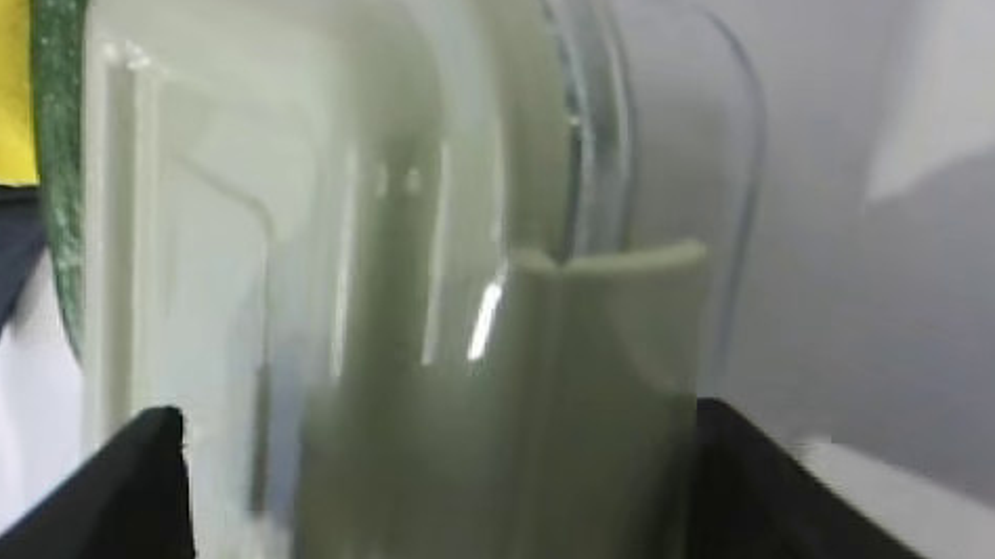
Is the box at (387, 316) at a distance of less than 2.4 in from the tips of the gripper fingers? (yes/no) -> Yes
